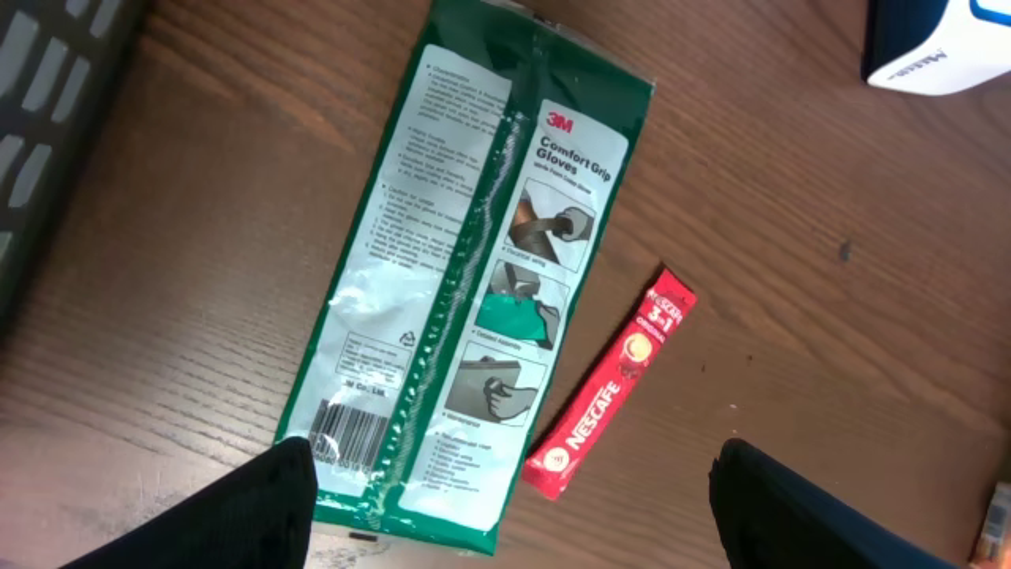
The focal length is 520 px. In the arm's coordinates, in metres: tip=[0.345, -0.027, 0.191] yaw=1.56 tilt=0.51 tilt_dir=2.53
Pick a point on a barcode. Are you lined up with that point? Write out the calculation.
Barcode: pixel (349, 429)
Where the gripper would land: (401, 333)
Gap right in the image ≈ -0.026 m
Gap up in the image ≈ -0.050 m
Image right, in the arm's axes = (cos(yaw), sin(yaw)) = (cos(1.56), sin(1.56)) = (0.011, 1.000)
Image up, in the arm's axes = (-sin(yaw), cos(yaw)) = (-1.000, 0.011)
Move = gap right * image right + gap up * image up = -0.026 * (0.011, 1.000) + (-0.050) * (-1.000, 0.011) = (0.050, -0.027) m
New position = tip + move = (0.345, -0.027) + (0.050, -0.027) = (0.395, -0.054) m
Length of the move = sqrt(0.050^2 + (-0.027)^2) = 0.057 m
Lined up (within 0.02 m)? 0.057 >= 0.02, so no
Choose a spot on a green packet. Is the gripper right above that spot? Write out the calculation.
Green packet: pixel (517, 117)
Where the gripper would land: (401, 333)
Gap right in the image ≈ 0.063 m
Gap up in the image ≈ 0.118 m
Image right, in the arm's axes = (cos(yaw), sin(yaw)) = (cos(1.56), sin(1.56)) = (0.011, 1.000)
Image up, in the arm's axes = (-sin(yaw), cos(yaw)) = (-1.000, 0.011)
Move = gap right * image right + gap up * image up = 0.063 * (0.011, 1.000) + 0.118 * (-1.000, 0.011) = (-0.117, 0.064) m
New position = tip + move = (0.345, -0.027) + (-0.117, 0.064) = (0.228, 0.037) m
Length of the move = sqrt((-0.117)^2 + 0.064^2) = 0.133 m
Lined up (within 0.02 m)? 0.133 >= 0.02, so no
